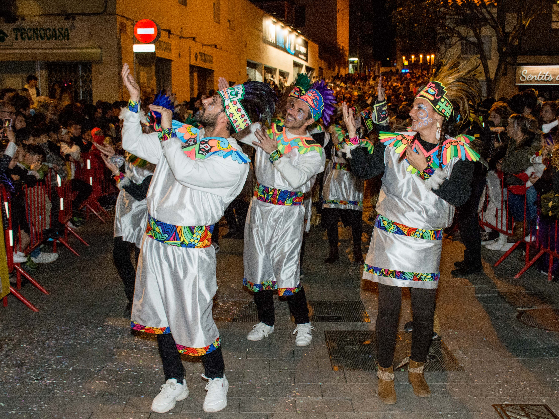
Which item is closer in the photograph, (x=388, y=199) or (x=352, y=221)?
(x=388, y=199)

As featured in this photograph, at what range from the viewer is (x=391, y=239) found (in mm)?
3674

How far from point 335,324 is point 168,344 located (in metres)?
2.00

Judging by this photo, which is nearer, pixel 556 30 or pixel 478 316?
pixel 478 316

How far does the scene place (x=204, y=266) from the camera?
3.45m

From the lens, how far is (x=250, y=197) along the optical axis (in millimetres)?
6175

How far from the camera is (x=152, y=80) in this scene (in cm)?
1658

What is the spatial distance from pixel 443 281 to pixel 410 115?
3.18m

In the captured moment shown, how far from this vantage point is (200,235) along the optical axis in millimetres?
3424

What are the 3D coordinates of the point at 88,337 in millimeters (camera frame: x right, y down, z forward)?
(-1596, 1073, 4707)

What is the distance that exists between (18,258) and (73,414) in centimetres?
300

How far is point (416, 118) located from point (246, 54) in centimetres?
2434

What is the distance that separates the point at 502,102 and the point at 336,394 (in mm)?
7101

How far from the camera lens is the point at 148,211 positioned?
386cm

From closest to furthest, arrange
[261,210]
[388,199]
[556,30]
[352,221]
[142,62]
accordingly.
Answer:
1. [388,199]
2. [261,210]
3. [352,221]
4. [142,62]
5. [556,30]

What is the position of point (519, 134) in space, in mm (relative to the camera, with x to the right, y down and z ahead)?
(3083, -963, 7255)

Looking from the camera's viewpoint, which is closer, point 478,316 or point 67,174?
point 478,316

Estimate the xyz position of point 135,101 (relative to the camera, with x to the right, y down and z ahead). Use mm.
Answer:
(-856, -641, 3339)

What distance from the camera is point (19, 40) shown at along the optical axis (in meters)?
14.3

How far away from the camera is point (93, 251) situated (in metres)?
7.70

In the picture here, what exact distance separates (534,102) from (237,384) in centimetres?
734

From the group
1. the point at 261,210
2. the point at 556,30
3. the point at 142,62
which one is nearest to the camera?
the point at 261,210

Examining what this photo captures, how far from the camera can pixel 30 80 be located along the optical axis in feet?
39.2
